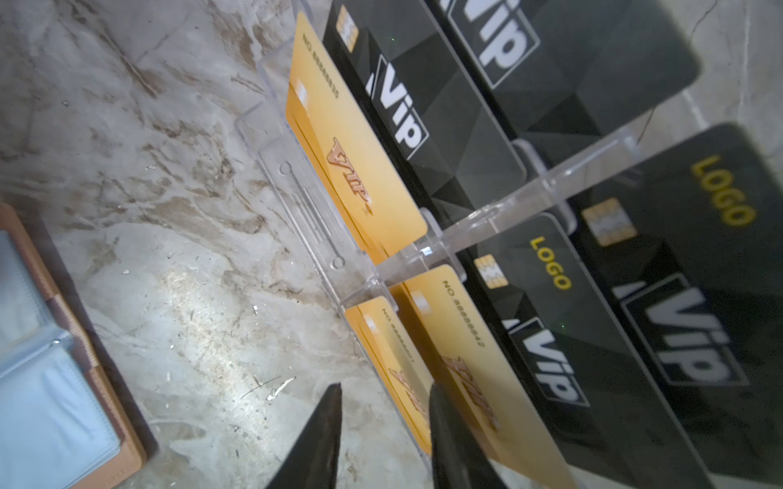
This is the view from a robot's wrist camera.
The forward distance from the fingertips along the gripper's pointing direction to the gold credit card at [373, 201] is 1.7 inches.
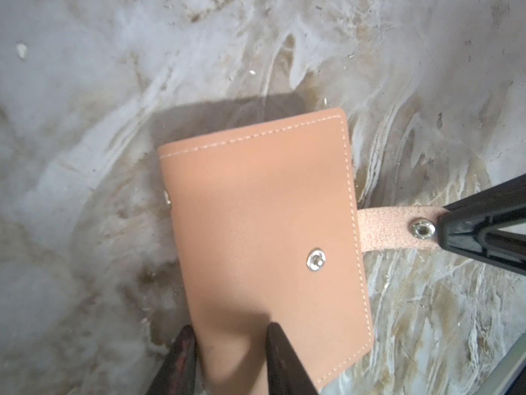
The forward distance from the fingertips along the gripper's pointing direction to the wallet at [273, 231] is 0.4 inches.
